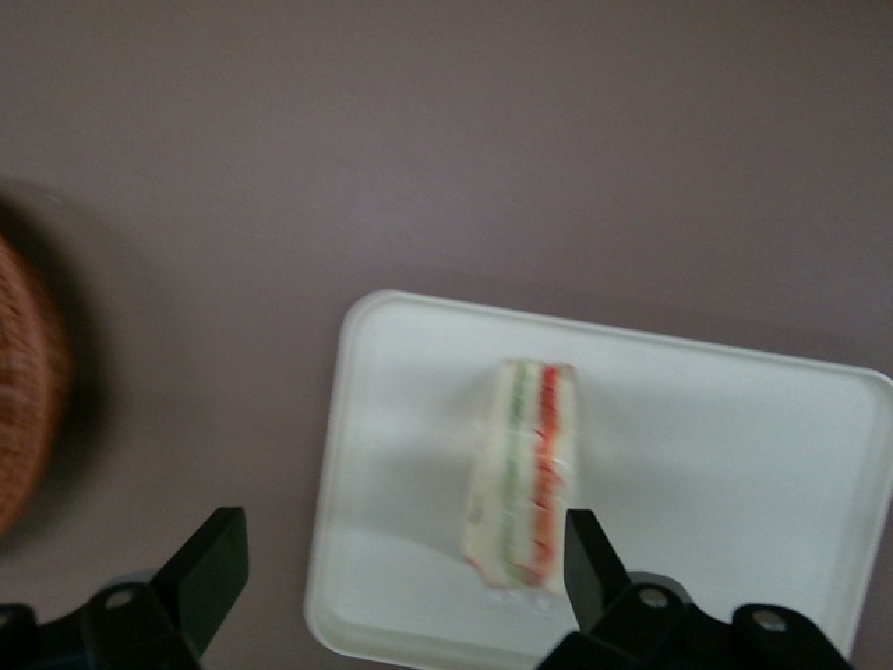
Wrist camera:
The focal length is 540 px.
Input: How far should the end effector advance along its axis to be level with the sandwich? Round it. Tell me briefly.
Output: Something like 15cm.
Input: If the hand keeps moving straight where it points, how far until the fingertips are level with the surrounding tray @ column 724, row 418? Round it. Answer in a sentence.
Output: It's 20cm.
Input: Sideways adjustment for the surrounding tray? Round it. Tell me briefly.
Output: Something like 20cm to the right.
Input: Quick one: is the sandwich leftward of the tool tip?
Output: No.
